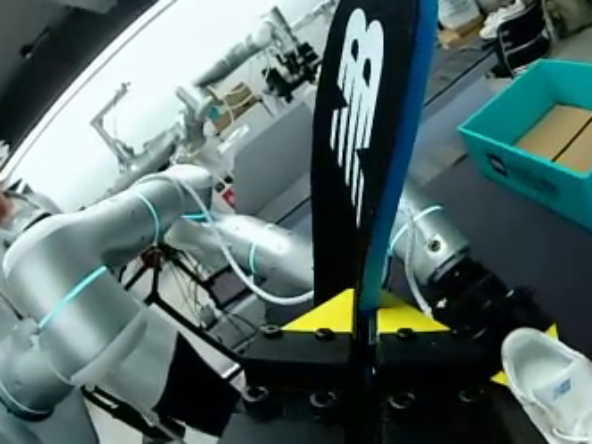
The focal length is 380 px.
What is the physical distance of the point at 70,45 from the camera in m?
3.947

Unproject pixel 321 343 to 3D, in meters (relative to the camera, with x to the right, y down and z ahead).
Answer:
(0.005, 0.029, 0.087)

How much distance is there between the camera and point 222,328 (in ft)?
6.822

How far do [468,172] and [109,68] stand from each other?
472.9 centimetres

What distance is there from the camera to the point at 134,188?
1.935ft

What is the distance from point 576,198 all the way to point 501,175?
23.5 cm

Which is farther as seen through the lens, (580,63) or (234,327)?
(234,327)

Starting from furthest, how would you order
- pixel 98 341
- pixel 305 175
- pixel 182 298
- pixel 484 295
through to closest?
pixel 182 298 → pixel 305 175 → pixel 484 295 → pixel 98 341

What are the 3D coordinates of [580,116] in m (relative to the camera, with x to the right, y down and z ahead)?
(0.652, -0.222, 0.657)

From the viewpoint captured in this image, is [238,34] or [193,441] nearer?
[193,441]

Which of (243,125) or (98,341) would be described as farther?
(243,125)

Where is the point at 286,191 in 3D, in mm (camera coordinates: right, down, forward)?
(-40, -123, 1534)

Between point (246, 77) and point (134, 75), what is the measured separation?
1.492 meters

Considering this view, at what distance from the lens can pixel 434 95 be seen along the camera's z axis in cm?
130.4

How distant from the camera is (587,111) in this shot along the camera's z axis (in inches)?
25.55

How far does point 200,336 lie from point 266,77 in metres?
2.874

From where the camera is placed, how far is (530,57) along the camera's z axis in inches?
54.21

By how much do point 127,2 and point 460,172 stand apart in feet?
15.602

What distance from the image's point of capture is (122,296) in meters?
0.420

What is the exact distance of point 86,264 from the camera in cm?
39.9

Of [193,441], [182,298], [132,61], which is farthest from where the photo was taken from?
[132,61]

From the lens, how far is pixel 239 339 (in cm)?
213.1

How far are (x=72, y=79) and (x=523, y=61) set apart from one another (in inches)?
200.48
